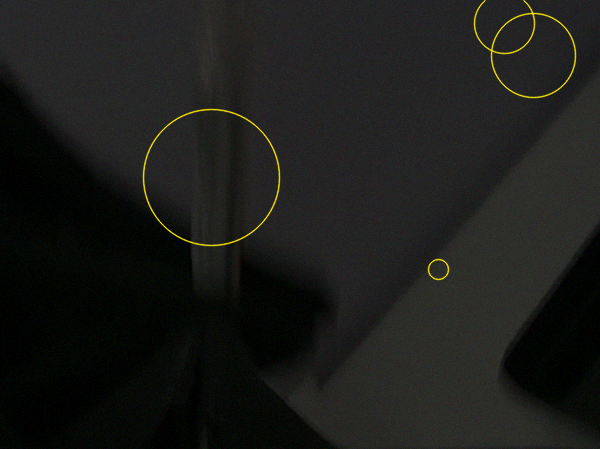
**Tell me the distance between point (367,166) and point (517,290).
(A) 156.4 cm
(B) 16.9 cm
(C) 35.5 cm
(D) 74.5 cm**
(B)

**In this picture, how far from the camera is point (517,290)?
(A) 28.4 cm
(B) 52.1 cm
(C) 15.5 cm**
(B)

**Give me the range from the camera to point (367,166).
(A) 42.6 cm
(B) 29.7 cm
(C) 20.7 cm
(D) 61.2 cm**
(D)

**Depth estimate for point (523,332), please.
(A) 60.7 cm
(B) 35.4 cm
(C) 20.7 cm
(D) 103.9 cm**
(B)

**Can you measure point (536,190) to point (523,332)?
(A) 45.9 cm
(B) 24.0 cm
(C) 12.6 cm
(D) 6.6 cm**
(B)

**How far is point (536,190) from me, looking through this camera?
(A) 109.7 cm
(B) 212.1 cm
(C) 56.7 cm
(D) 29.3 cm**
(C)

